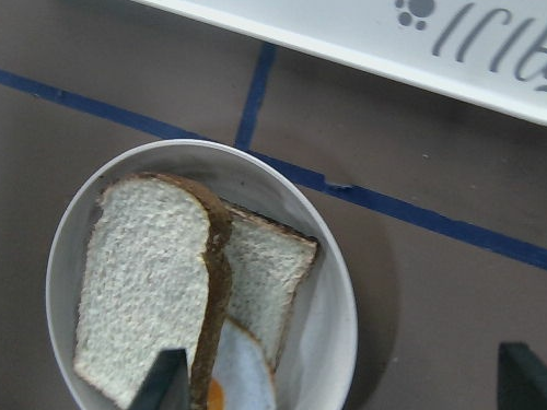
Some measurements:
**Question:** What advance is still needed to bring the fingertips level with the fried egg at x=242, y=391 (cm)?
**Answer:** 11.1 centimetres

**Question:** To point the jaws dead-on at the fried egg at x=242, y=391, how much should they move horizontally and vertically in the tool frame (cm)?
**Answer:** left 4.5 centimetres, down 7.5 centimetres

